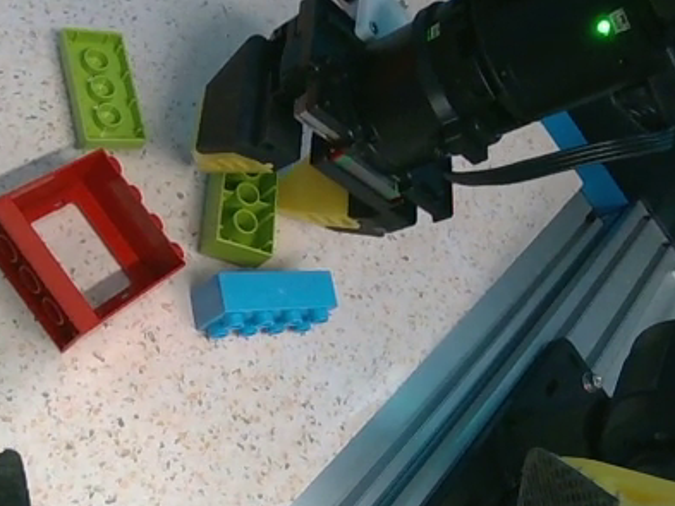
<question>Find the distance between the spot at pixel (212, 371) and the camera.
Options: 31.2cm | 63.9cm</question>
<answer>31.2cm</answer>
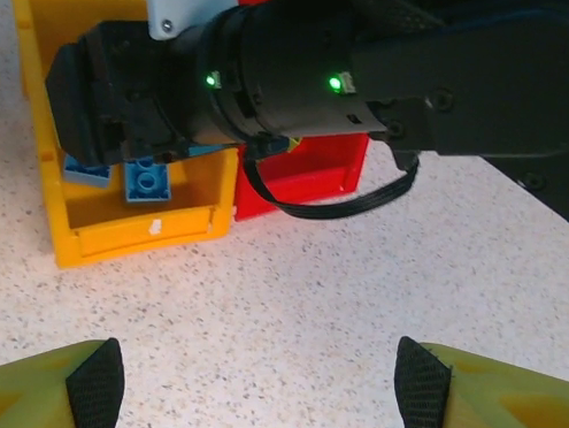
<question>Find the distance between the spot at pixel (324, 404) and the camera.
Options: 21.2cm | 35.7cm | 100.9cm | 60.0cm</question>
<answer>35.7cm</answer>
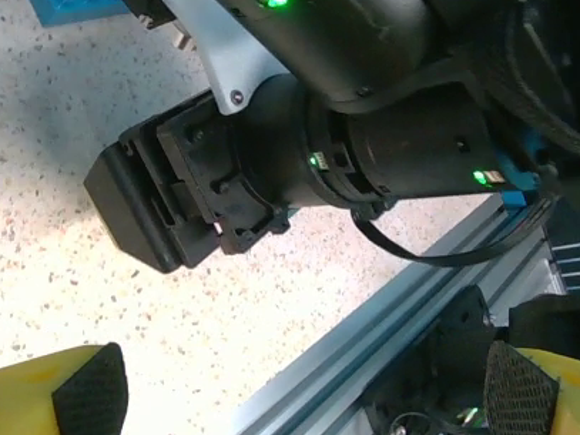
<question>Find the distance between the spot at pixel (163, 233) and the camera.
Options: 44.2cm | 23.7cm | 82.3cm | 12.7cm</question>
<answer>23.7cm</answer>
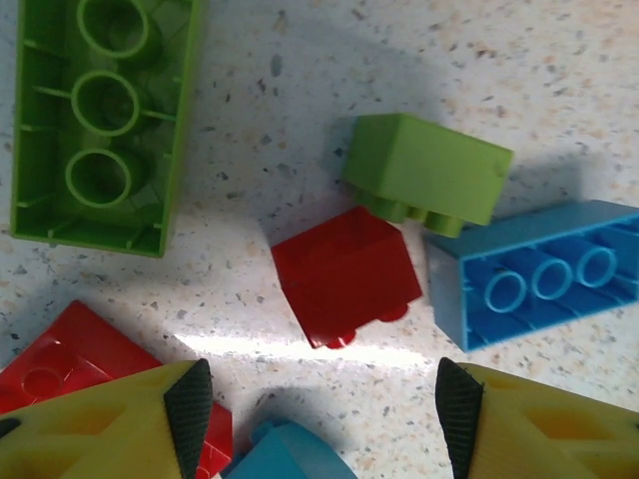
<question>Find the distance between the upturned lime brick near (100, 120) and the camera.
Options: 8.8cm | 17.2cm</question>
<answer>8.8cm</answer>
